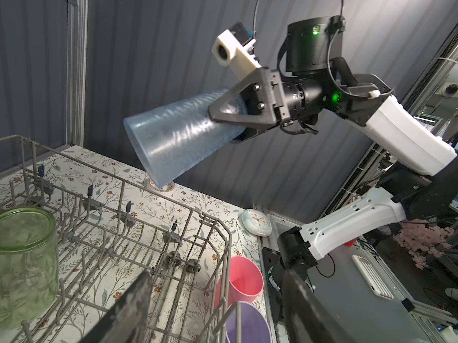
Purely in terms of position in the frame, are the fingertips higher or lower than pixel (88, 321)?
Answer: higher
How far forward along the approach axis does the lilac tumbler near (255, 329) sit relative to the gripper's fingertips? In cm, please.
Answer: 11.6 cm
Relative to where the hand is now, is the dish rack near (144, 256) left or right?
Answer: left
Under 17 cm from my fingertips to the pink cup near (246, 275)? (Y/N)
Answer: N
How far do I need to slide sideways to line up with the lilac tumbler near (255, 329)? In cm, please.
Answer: 6.7 cm to the right
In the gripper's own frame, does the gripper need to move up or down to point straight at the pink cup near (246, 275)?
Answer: down
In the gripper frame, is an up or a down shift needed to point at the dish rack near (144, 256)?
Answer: down
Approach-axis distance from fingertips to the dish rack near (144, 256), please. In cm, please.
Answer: 23.3 cm
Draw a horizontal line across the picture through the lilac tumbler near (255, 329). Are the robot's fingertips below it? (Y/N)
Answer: N
